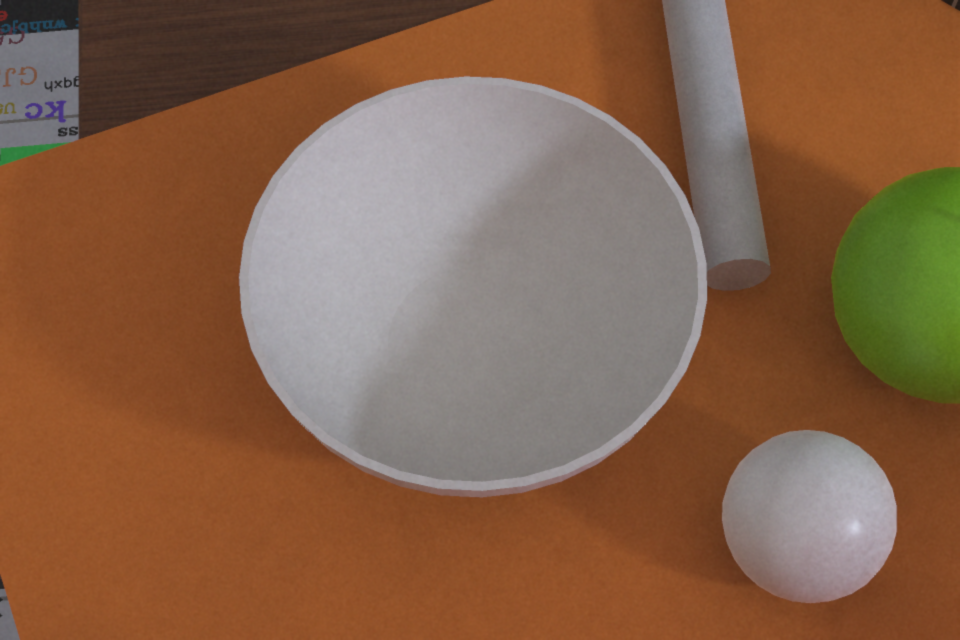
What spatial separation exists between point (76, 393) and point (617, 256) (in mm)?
202

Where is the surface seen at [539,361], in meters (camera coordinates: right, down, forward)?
(0.022, 0.015, 0.588)

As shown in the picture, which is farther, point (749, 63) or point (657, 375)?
point (749, 63)

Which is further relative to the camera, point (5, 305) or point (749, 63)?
point (749, 63)

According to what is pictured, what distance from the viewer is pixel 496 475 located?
0.55 m

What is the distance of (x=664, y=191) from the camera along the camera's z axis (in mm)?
560

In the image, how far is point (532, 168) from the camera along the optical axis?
1.955 feet

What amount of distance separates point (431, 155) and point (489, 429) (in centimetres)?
10.3

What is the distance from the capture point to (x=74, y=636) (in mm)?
546

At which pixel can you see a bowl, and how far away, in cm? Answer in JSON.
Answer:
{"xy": [473, 285], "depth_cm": 60.1}

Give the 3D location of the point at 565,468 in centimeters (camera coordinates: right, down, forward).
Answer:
(2.7, 4.7, 51.0)

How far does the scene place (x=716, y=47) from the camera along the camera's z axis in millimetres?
624

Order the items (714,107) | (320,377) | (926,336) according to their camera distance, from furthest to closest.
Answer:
(714,107) > (320,377) > (926,336)

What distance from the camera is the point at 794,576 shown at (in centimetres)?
51.5

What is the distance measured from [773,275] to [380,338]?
0.15 meters

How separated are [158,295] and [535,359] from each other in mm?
143

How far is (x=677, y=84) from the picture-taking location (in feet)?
2.06

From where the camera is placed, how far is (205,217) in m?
0.62
